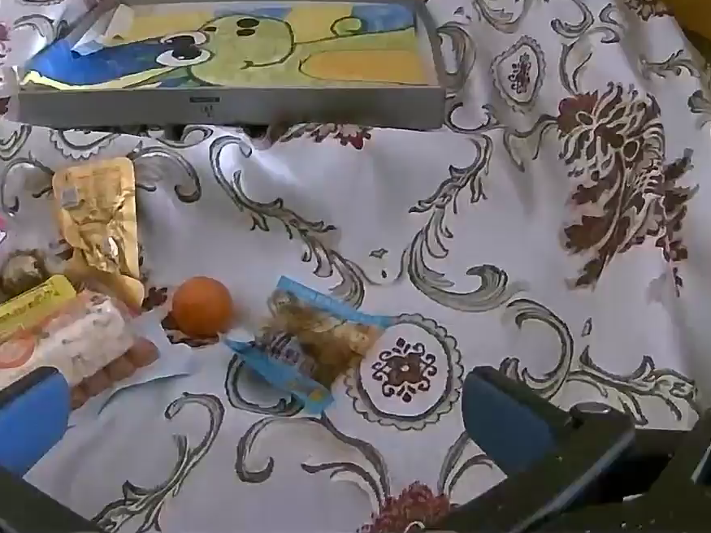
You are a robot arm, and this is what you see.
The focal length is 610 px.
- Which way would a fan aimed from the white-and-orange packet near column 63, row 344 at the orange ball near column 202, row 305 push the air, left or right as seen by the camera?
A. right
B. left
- A
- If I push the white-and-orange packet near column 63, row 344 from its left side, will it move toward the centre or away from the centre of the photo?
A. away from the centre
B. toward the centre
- B
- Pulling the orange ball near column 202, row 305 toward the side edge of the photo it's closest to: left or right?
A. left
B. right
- A
